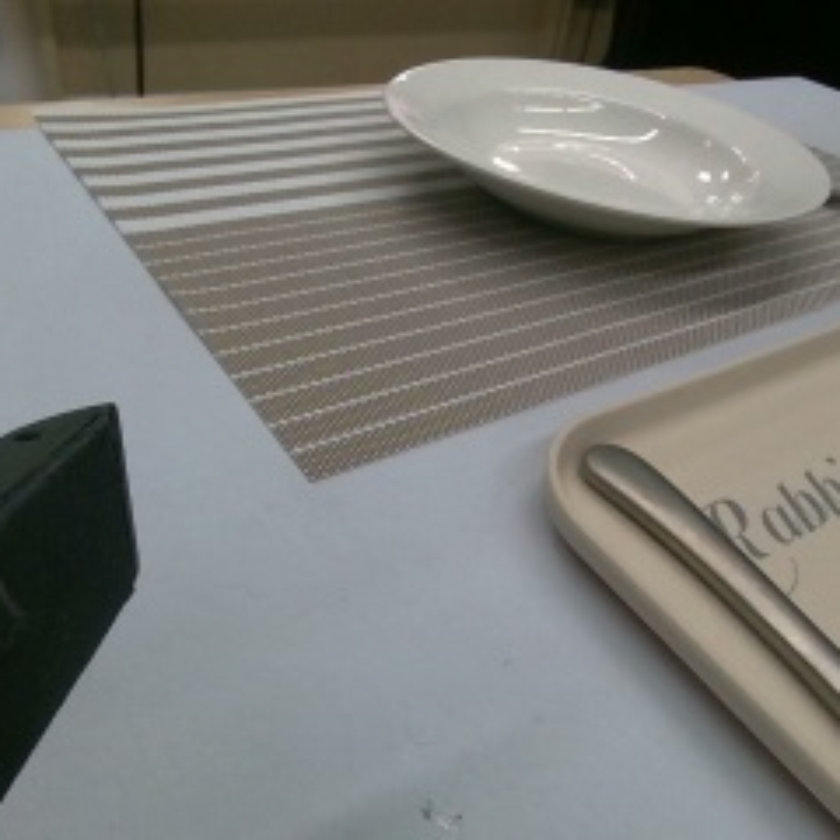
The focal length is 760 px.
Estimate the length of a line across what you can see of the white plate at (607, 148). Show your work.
True span ~ 19.6 cm
Edges: (392, 113), (826, 192)
Span in pixels = sqrt((826 - 392)**2 + (192 - 113)**2) = 441 px
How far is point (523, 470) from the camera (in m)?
0.218
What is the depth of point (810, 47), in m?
1.217
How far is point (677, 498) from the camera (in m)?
0.201
